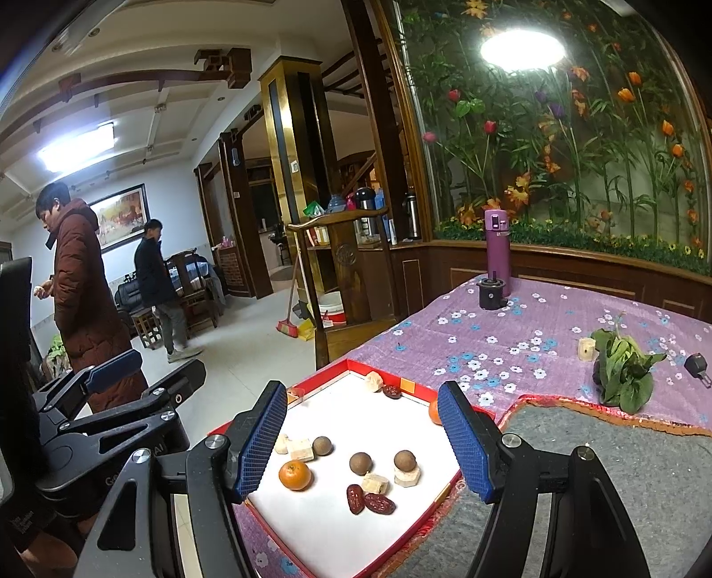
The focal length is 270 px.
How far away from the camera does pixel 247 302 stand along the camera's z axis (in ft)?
12.34

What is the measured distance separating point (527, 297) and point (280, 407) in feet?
2.33

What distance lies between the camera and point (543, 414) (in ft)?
0.90

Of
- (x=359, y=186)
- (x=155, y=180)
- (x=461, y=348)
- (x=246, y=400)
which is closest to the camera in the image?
(x=461, y=348)

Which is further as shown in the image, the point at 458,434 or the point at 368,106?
the point at 368,106

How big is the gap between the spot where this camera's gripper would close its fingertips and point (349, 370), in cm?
34.2

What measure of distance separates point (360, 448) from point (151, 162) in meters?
5.67

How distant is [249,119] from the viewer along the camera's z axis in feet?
8.40

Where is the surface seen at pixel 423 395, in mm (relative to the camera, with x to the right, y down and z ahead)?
(91, 109, 364)

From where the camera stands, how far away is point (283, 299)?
3.55 metres

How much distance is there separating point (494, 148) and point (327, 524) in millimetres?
1617

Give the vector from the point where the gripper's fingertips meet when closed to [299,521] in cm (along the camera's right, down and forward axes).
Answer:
(-6.0, 16.8, 8.5)

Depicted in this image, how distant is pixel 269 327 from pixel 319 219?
184.0cm

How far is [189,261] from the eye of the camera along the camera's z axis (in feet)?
9.22

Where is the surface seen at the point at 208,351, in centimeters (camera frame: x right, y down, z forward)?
(-151.5, 34.9, 246.6)

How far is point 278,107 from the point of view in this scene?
1.84 m

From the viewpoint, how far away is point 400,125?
1580mm

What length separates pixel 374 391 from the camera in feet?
1.34

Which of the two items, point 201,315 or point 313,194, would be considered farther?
point 201,315

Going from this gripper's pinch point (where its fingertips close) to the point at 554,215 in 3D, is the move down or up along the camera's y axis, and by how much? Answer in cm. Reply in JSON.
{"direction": "up", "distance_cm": 56.0}

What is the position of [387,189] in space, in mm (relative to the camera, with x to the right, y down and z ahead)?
(190, -813, 1623)

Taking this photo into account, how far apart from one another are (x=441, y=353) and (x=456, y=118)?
1435 millimetres

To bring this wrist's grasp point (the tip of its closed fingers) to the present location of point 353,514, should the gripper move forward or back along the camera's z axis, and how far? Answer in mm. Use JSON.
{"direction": "forward", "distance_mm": 89}

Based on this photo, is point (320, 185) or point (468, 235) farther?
point (320, 185)

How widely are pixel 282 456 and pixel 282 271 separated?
502.3cm

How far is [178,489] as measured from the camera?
61mm

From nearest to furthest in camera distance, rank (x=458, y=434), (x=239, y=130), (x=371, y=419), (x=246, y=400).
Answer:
(x=458, y=434), (x=371, y=419), (x=246, y=400), (x=239, y=130)
